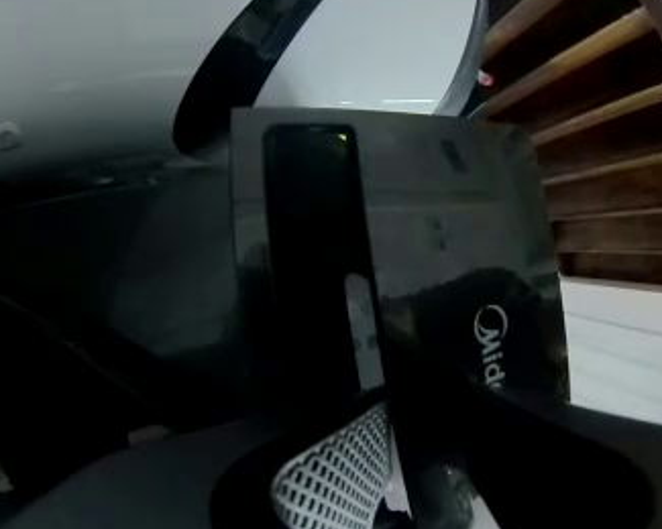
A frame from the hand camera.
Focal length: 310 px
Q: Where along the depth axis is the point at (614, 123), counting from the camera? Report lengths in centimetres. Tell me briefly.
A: In camera coordinates, the point at (614, 123) has a depth of 90.1 cm.
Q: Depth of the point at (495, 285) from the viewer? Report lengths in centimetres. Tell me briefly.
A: The depth of the point at (495, 285) is 10.8 cm.
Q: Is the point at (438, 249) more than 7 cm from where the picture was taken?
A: yes
